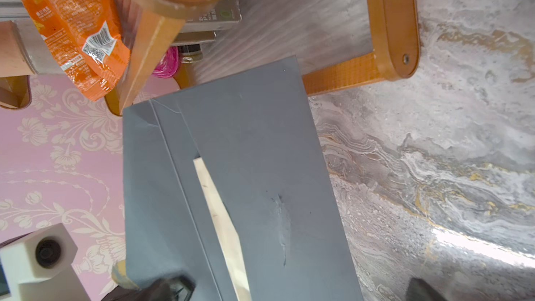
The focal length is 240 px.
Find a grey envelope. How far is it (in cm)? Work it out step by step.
Location: (277, 166)
Opposite edges: (125, 257), (334, 199)
Size in the image = sqrt((334 - 125)^2 + (257 - 199)^2) = 217 px
True size: about 16.0 cm
Distance = focal length * true size / size in the image = 240 * 16.0 / 217 = 17.7 cm
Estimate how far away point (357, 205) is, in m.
0.27
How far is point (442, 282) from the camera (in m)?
0.21
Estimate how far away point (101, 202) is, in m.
0.55
